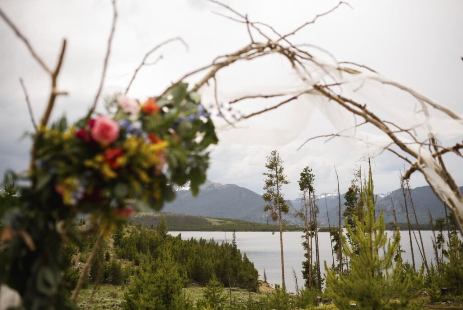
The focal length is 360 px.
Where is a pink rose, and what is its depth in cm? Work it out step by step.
Location: (105, 130)
Edges: (104, 115), (106, 144)
Size in pixels = √((106 − 104)² + (144 − 115)²) = 29 px
Physical size ≈ 7.8 cm
Distance = focal length × physical size ÷ size in pixels = 360 × 7.8 ÷ 29 = 96.8 cm
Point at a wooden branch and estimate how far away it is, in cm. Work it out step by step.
Location: (53, 88)
Edges: (41, 128), (65, 39)
Size in pixels = √((65 − 41)² + (128 − 39)²) = 92 px
Physical size ≈ 24.2 cm
Distance = focal length × physical size ÷ size in pixels = 360 × 24.2 ÷ 92 = 94.7 cm
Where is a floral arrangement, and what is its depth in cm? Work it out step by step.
Location: (126, 154)
Edges: (37, 181), (213, 128)
Size in pixels = √((213 − 37)² + (181 − 128)²) = 184 px
Physical size ≈ 49.5 cm
Distance = focal length × physical size ÷ size in pixels = 360 × 49.5 ÷ 184 = 96.8 cm
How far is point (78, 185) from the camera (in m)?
0.947
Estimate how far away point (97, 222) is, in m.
0.974
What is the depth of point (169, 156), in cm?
98.1
